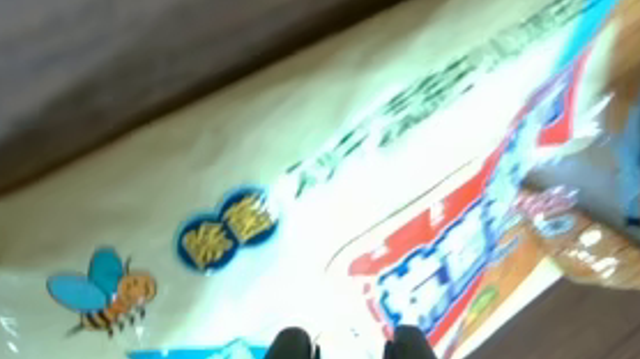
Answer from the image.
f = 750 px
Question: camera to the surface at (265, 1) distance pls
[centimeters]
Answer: about 16.2 centimeters

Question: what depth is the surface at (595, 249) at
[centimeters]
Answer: about 21.1 centimeters

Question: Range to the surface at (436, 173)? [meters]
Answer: about 0.162 meters

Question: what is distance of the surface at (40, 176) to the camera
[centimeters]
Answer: about 15.3 centimeters

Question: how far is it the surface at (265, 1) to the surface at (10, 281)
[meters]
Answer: about 0.076 meters

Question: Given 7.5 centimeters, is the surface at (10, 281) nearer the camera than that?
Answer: no

